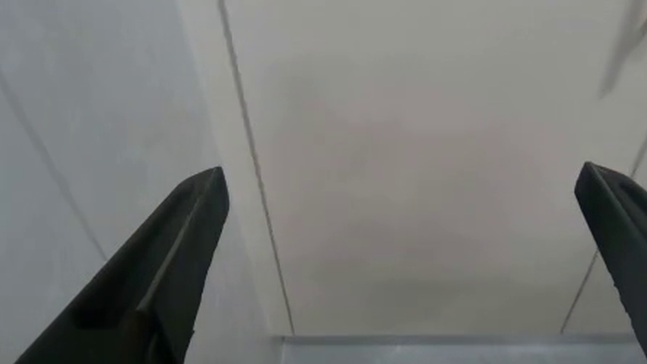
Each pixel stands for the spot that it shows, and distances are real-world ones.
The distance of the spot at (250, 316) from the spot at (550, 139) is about 0.407 m.
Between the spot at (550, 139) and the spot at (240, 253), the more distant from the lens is the spot at (240, 253).
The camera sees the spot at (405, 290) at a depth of 0.607 m.
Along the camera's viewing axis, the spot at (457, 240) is 0.536 m out.
